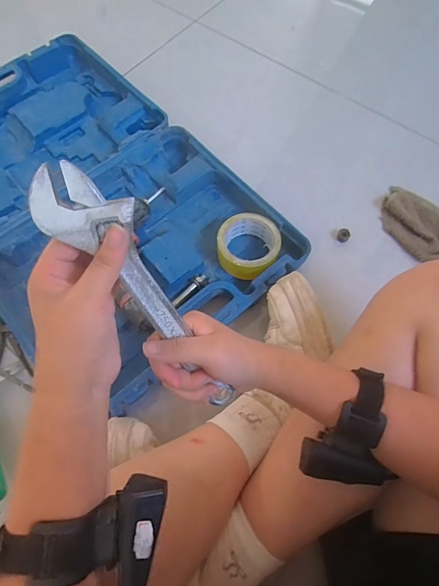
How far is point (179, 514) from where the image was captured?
13.88 inches

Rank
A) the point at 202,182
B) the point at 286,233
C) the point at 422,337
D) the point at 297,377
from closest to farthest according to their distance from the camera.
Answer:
the point at 297,377 < the point at 422,337 < the point at 286,233 < the point at 202,182

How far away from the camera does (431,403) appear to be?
302mm

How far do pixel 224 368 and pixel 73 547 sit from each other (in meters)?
0.15

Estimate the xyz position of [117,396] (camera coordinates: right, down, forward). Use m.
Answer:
(-0.140, 0.141, 0.504)

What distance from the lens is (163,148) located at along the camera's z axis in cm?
70.7

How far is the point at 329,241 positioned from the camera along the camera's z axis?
2.139ft

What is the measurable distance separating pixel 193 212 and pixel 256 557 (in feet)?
1.70

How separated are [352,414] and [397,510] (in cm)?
16.9

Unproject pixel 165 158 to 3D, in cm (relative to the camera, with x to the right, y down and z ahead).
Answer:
(-10.5, -26.1, 71.5)

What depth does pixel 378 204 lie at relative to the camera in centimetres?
67.2

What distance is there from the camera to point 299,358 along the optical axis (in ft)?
1.08

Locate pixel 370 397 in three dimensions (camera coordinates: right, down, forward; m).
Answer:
(0.127, 0.088, 0.308)

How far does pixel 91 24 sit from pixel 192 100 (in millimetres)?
393

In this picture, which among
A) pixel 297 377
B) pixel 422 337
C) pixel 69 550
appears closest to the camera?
pixel 69 550

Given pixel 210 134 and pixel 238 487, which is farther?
pixel 210 134

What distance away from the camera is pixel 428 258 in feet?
2.00

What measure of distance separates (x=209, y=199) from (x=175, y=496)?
19.40 inches

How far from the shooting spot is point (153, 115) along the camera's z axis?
0.72m

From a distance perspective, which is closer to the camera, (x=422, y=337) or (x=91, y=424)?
(x=91, y=424)

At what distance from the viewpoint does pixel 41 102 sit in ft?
2.50

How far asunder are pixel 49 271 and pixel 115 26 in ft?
3.10

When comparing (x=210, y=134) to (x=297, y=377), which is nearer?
(x=297, y=377)
